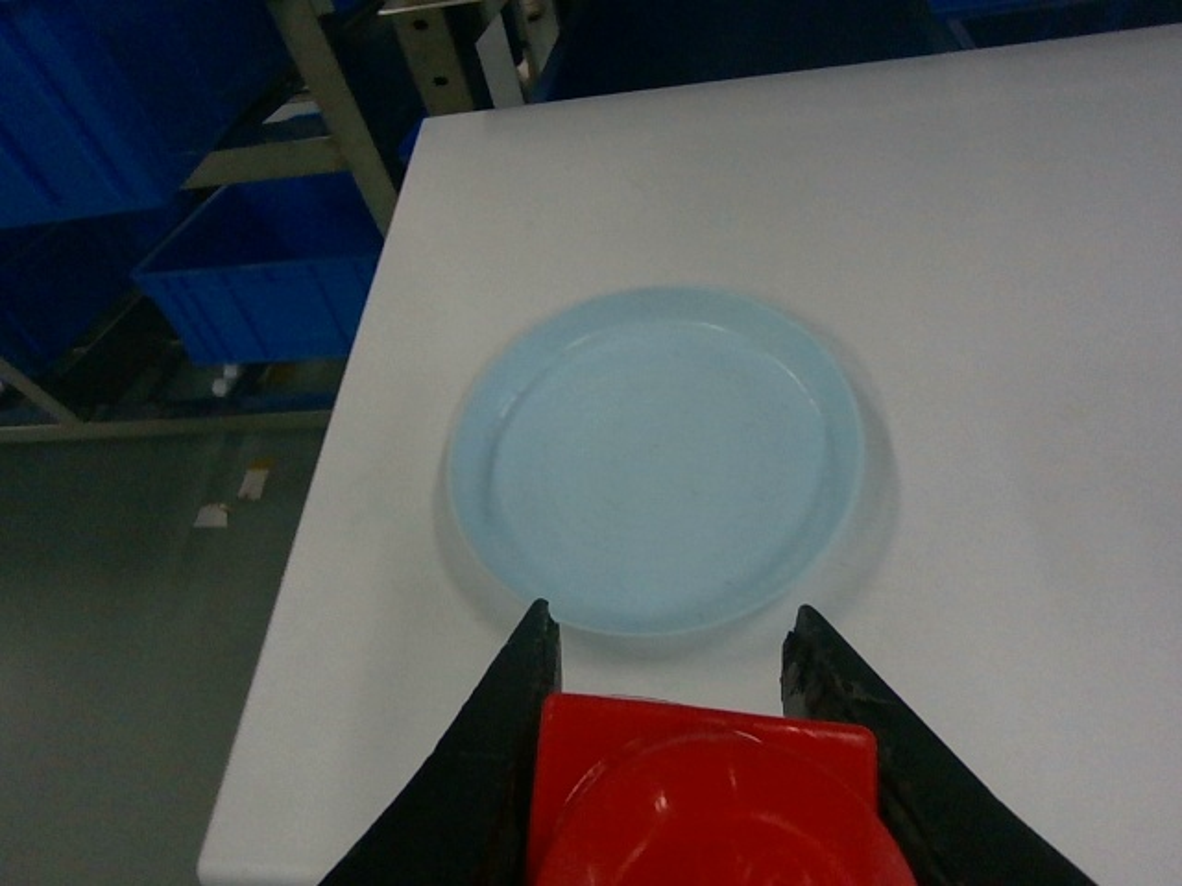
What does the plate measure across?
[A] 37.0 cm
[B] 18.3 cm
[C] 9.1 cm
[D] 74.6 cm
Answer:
[B] 18.3 cm
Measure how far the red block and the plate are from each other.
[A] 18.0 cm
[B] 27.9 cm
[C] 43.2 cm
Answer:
[B] 27.9 cm
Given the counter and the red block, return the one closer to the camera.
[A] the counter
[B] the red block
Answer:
[B] the red block
